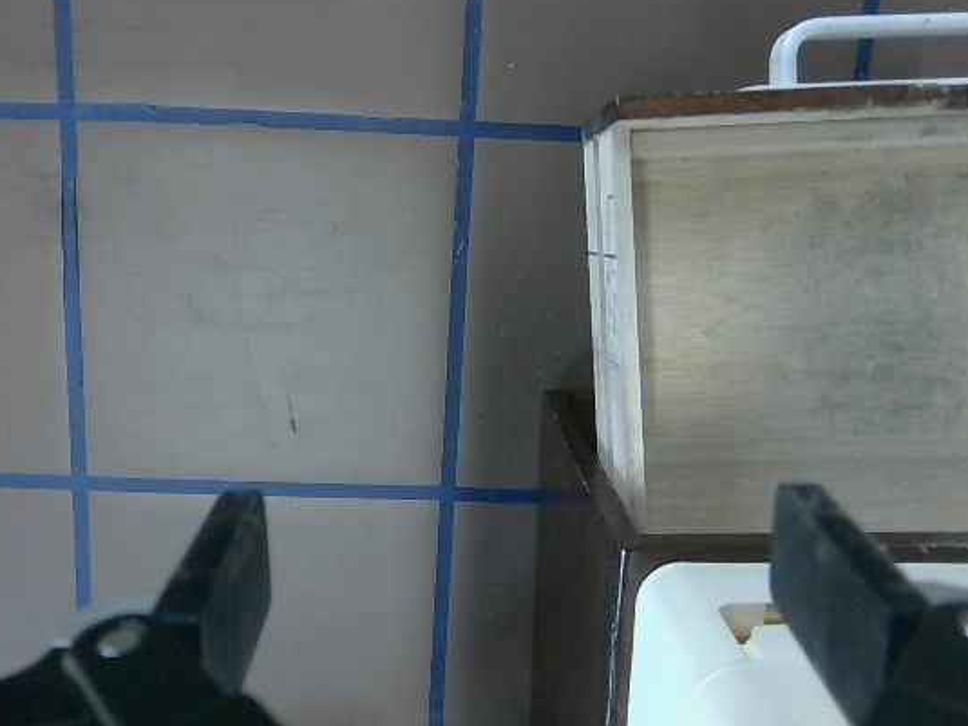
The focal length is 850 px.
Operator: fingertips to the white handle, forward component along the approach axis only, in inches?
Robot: 9.8 in.
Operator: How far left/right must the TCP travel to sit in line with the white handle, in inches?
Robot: Right by 7.7 in.
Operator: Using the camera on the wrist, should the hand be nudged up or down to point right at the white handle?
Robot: Up.
